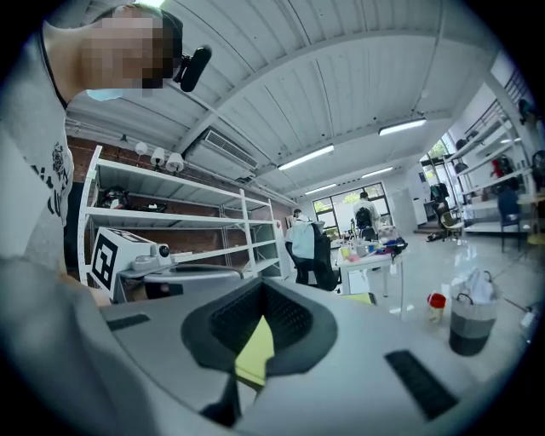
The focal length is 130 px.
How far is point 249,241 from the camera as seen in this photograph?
2.048 meters

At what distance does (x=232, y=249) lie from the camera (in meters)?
1.697

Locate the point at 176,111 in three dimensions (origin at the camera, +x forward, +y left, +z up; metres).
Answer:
(1.208, 1.183, 1.412)

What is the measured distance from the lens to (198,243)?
1.926 metres

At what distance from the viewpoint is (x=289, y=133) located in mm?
2124

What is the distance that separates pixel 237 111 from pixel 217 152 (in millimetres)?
702

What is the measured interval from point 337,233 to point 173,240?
17.563 ft

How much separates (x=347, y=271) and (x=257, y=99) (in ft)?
7.292

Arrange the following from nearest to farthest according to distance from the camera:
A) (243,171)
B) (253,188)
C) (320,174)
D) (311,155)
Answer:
(311,155), (243,171), (253,188), (320,174)

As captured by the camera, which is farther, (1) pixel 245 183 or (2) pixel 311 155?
(1) pixel 245 183

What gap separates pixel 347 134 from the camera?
2147 mm

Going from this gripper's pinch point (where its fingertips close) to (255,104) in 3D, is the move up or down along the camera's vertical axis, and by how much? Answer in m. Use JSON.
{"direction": "up", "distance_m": 1.645}

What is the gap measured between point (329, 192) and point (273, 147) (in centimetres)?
369.6

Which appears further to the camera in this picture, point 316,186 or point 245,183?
point 316,186

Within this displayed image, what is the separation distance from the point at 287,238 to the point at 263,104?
1.867m

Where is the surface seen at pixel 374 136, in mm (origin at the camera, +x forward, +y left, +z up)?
(2152, -2518, 1884)

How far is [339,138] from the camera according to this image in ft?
7.342

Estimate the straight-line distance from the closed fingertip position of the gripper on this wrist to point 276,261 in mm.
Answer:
2737

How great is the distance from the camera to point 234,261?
7.985 feet

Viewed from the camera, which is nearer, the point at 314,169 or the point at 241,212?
the point at 241,212

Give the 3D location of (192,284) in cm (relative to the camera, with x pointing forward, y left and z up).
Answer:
(11.1, 7.3, -6.7)

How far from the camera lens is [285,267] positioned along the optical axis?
2.985 metres

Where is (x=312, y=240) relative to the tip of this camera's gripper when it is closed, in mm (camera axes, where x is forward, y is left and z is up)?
(1141, -487, -178)

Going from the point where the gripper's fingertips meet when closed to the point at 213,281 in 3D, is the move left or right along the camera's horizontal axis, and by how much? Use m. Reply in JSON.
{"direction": "left", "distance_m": 0.047}

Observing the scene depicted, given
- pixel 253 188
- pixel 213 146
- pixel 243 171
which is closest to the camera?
pixel 213 146

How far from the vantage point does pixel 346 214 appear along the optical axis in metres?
4.746

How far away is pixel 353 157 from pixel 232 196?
3.561 m
